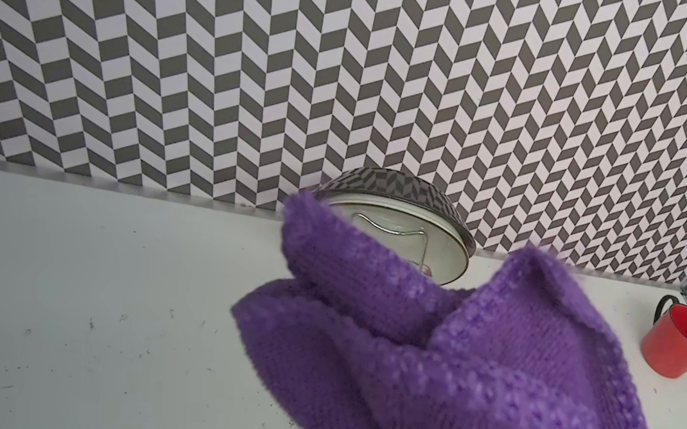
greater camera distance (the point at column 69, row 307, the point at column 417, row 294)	point at column 69, row 307
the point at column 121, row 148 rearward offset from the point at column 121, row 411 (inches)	6.7
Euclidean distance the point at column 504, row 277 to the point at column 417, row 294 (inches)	0.7
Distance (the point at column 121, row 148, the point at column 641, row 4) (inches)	25.3
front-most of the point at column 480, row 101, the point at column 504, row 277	point at column 504, row 277
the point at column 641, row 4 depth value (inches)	18.1
